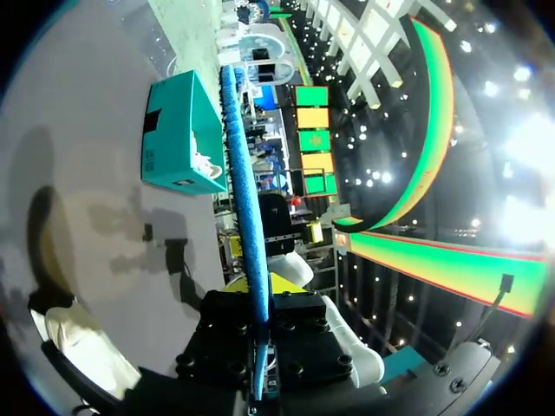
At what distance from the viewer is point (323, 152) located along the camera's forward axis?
21.751 ft

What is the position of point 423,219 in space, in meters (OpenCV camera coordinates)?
(3.960, 0.316, 3.570)

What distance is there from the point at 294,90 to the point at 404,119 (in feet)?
13.23

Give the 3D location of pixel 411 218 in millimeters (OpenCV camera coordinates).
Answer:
(3856, 311, 3993)

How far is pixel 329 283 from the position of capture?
238.5 centimetres

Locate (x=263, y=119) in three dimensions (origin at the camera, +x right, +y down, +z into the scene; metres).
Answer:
(-0.325, -3.334, 6.361)

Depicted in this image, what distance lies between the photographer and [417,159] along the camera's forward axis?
3479mm

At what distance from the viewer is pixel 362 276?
5.83 m

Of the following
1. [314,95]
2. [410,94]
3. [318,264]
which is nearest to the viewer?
[318,264]

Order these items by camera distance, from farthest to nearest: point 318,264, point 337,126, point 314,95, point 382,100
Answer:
1. point 337,126
2. point 314,95
3. point 382,100
4. point 318,264

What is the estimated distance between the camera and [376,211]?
517.1 cm

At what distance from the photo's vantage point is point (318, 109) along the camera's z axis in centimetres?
627.2

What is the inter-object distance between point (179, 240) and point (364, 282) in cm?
689.5

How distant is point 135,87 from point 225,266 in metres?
2.63

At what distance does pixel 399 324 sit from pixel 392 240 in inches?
112.73

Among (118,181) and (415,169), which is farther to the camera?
(415,169)

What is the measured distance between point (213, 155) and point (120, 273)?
584 mm

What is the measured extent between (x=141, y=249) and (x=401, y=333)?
21.623 ft

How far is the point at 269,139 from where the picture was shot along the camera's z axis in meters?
6.33

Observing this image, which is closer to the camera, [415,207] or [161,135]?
[161,135]

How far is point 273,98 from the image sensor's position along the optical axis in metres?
6.26

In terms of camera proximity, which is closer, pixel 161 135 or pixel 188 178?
pixel 161 135

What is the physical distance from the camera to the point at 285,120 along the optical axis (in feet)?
21.18
